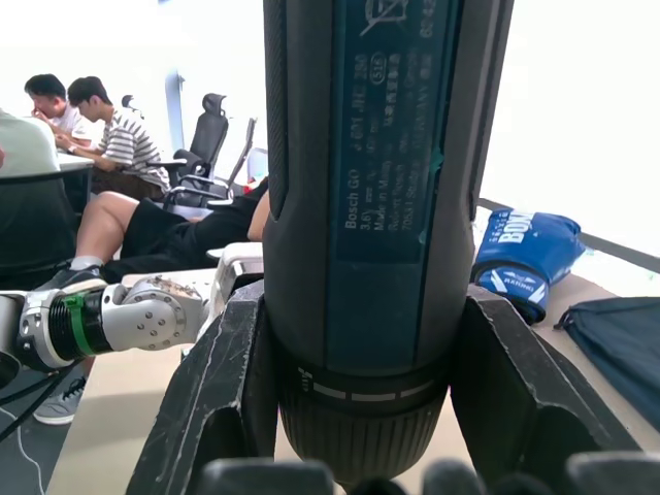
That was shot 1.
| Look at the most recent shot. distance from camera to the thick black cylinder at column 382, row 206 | 59 mm |
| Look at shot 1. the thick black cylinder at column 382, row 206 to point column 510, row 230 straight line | 698 mm |
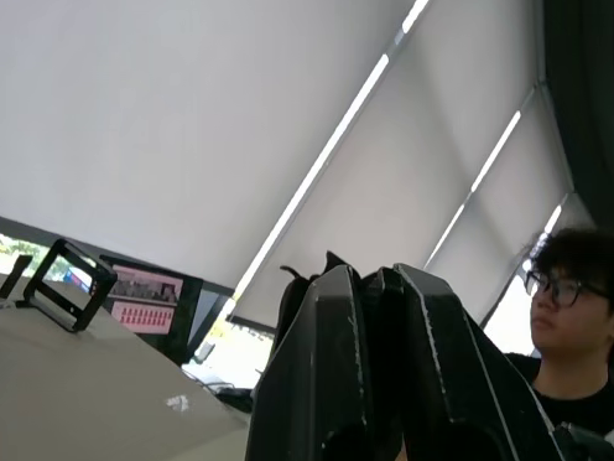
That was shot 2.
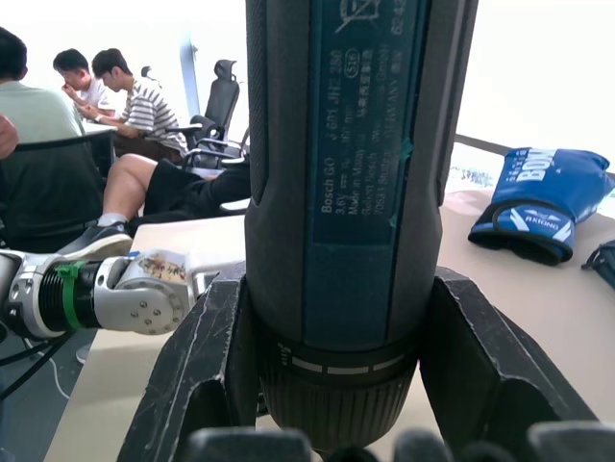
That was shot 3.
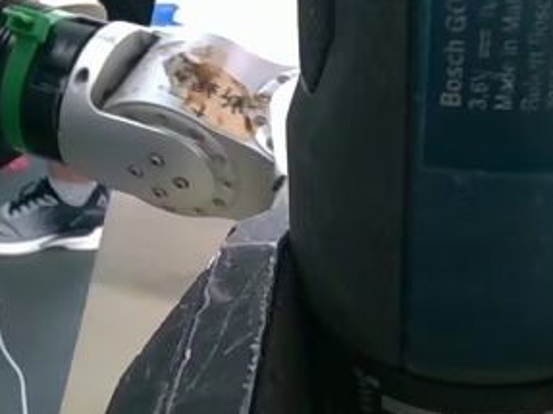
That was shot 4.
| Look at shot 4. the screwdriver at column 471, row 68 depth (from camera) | 57 mm |
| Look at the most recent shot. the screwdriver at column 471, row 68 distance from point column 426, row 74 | 4 mm |
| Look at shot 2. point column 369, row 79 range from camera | 1577 mm |
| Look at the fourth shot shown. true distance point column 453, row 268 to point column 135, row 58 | 230 mm |
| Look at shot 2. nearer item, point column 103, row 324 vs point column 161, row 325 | Point column 103, row 324 |
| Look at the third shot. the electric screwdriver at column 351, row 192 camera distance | 59 mm |
